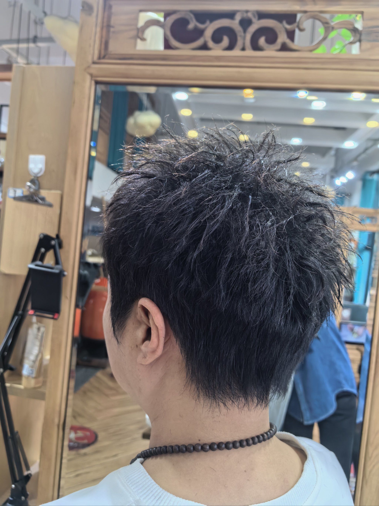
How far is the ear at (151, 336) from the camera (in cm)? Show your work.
Endpoints: (148, 299), (147, 364)
Physical size ≈ 6.0 cm
Size in the image = √((148 - 147)² + (364 - 299)²) = 65 px
Focal length ≈ 390 px
Distance from the camera = focal length · physical size / size in the image = 390 · 6.0 / 65 = 36.0 cm
